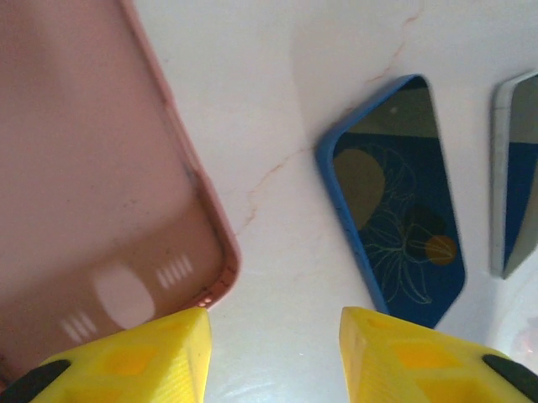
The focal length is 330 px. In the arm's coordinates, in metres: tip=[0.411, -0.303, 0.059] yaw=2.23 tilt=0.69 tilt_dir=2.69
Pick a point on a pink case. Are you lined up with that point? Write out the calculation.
Pink case: pixel (116, 238)
Spot straight below the gripper: (221, 286)
Error right in the image ≈ -0.032 m
Error up in the image ≈ 0.024 m
Image right, in the arm's axes = (cos(yaw), sin(yaw)) = (cos(2.23), sin(2.23)) = (-0.612, 0.790)
Image up, in the arm's axes = (-sin(yaw), cos(yaw)) = (-0.790, -0.612)
Move = error right × image right + error up × image up = -0.032 × (-0.612, 0.790) + 0.024 × (-0.790, -0.612) = (0.001, -0.040) m
Goal = tip + move = (0.411, -0.303) + (0.001, -0.040) = (0.412, -0.343) m
Length of the move = √(0.001² + (-0.040)²) = 0.040 m
Lined up (within 0.02 m)? 0.040 ≥ 0.02, so no
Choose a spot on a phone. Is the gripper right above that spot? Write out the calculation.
Phone: pixel (514, 136)
Spot straight below the gripper: (221, 286)
Error right in the image ≈ 0.210 m
Error up in the image ≈ 0.055 m
Image right, in the arm's axes = (cos(yaw), sin(yaw)) = (cos(2.23), sin(2.23)) = (-0.612, 0.790)
Image up, in the arm's axes = (-sin(yaw), cos(yaw)) = (-0.790, -0.612)
Move = error right × image right + error up × image up = 0.210 × (-0.612, 0.790) + 0.055 × (-0.790, -0.612) = (-0.172, 0.132) m
Goal = tip + move = (0.411, -0.303) + (-0.172, 0.132) = (0.239, -0.171) m
Length of the move = √((-0.172)² + 0.132²) = 0.217 m
Lined up (within 0.02 m)? 0.217 ≥ 0.02, so no
